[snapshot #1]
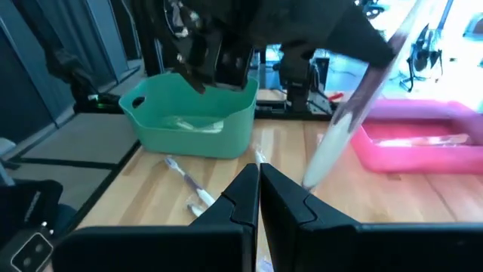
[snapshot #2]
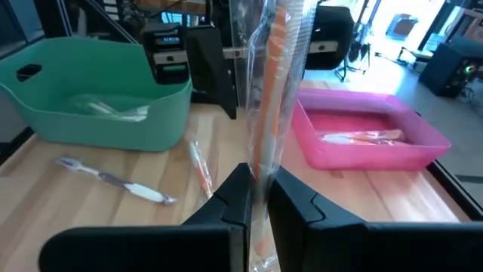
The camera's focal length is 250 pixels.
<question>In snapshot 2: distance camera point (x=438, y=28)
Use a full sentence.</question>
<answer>The z-distance from the camera to point (x=438, y=28) is 327 cm.</answer>
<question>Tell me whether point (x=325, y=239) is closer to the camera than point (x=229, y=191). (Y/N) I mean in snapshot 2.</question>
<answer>Y</answer>
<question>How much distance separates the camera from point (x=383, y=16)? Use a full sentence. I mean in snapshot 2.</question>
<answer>The photo places point (x=383, y=16) at a depth of 357 cm.</answer>
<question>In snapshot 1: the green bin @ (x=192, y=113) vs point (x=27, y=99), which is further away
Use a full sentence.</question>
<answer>Between point (x=27, y=99) and the green bin @ (x=192, y=113), the one that lies farther from the camera is point (x=27, y=99).</answer>
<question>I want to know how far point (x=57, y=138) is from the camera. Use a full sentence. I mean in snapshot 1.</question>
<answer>Point (x=57, y=138) has a depth from the camera of 219 cm.</answer>
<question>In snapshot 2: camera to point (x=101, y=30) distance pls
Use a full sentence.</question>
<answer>Measured from the camera, point (x=101, y=30) is 46 cm away.</answer>
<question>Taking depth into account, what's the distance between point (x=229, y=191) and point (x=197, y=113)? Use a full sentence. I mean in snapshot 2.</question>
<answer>The 3D distance between point (x=229, y=191) and point (x=197, y=113) comes to 46 cm.</answer>
